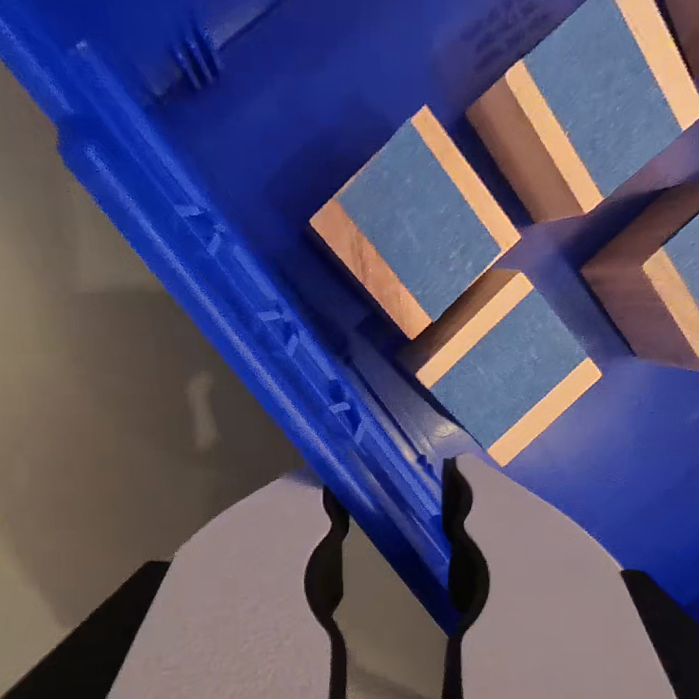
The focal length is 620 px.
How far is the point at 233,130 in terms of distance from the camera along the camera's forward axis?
0.195 m

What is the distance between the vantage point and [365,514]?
11.4 cm

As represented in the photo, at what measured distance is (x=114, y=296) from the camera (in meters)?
0.203

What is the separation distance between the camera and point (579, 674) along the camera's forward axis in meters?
0.068

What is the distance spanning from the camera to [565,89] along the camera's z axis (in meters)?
0.168

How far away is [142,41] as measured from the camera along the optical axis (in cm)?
16.5

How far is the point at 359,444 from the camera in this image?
0.129 metres

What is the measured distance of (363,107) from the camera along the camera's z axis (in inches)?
7.79

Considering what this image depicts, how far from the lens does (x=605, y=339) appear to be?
0.213m
